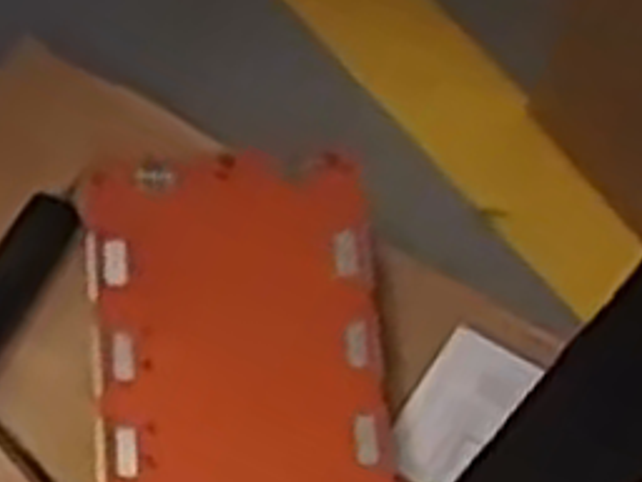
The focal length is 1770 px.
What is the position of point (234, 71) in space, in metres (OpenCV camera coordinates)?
(-0.071, -0.138, 1.457)

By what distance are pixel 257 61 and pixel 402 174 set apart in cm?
15.4

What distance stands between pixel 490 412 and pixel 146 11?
1.782 ft

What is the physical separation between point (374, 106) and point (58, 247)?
1.371ft

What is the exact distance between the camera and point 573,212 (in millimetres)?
1369

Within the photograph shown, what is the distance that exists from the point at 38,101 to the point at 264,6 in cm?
38.7

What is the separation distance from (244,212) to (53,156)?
0.123m

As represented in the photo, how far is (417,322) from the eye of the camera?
1.076 metres

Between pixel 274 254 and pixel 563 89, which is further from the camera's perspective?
pixel 563 89

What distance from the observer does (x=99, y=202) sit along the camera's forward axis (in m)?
1.075

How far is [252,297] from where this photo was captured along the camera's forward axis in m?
1.061

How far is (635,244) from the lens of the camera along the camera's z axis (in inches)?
52.73

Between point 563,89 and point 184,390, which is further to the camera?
point 563,89

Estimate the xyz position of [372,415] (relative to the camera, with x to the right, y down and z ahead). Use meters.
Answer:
(0.030, 0.101, 1.030)

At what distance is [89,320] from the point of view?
3.473 ft

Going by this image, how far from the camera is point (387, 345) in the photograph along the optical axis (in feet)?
3.472

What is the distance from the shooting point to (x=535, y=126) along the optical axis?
1.394m

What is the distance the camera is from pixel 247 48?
145.9cm

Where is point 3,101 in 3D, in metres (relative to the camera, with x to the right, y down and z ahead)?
(-0.199, -0.088, 1.104)

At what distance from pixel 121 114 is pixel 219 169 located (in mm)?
74
